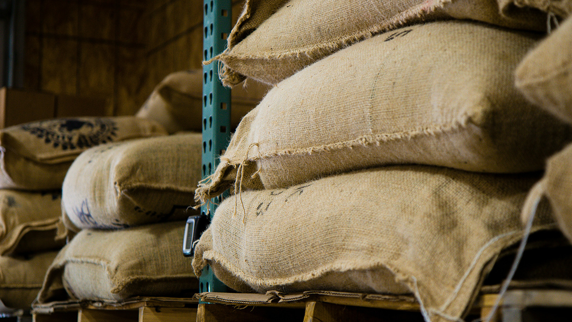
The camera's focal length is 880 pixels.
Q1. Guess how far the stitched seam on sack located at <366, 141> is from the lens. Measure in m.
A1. 1.92 meters

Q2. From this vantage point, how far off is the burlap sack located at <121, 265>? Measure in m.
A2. 2.65 meters

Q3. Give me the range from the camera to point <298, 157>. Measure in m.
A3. 2.09 meters

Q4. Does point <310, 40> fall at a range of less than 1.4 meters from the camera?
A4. No

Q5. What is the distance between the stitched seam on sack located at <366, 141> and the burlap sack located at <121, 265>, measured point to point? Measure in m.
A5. 1.05 meters

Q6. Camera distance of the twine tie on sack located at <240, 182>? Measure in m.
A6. 2.20 meters

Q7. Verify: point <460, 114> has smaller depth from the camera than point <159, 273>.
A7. Yes

